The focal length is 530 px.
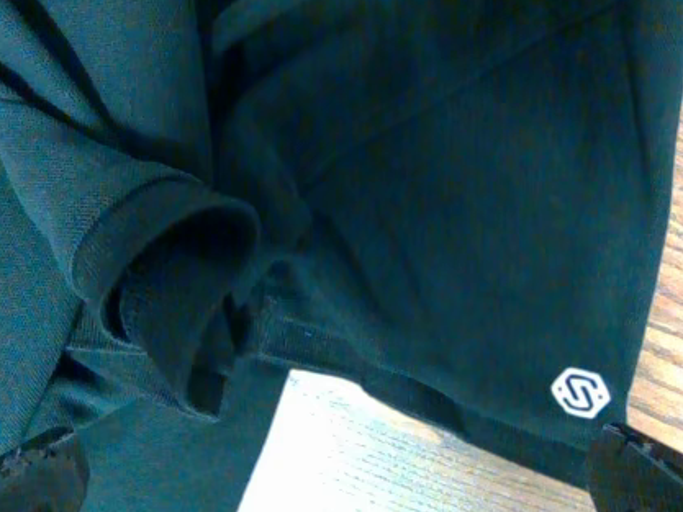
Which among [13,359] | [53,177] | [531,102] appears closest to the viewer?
[53,177]

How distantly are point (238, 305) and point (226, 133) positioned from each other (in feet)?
0.171

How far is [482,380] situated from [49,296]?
5.61 inches

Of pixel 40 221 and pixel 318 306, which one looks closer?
pixel 40 221

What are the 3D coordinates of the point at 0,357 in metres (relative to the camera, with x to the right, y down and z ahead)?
(-0.104, 0.031, 0.160)

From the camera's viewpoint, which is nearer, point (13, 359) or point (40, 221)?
point (40, 221)

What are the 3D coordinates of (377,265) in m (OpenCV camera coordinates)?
(0.012, 0.003, 0.181)

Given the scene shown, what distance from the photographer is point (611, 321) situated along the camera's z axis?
189 millimetres

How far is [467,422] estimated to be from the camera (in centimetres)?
18.7

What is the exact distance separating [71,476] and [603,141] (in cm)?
18.3

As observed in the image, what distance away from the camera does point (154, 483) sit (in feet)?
0.619

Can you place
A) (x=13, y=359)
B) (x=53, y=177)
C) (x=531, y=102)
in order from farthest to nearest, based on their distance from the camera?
(x=531, y=102) → (x=13, y=359) → (x=53, y=177)

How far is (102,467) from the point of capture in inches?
7.24

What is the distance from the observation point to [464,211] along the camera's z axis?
0.184m

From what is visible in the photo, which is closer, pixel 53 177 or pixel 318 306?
pixel 53 177

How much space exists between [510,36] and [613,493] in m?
0.142

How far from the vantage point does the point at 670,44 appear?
18.4cm

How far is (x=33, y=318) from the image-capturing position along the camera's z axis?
0.519 ft

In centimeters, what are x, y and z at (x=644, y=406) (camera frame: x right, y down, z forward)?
(11.5, 5.7, 20.0)

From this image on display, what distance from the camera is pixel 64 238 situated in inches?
4.95

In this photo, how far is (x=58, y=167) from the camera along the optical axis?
13.2cm

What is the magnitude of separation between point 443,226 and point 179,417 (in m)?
0.115

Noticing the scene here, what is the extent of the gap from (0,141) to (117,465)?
0.374 ft
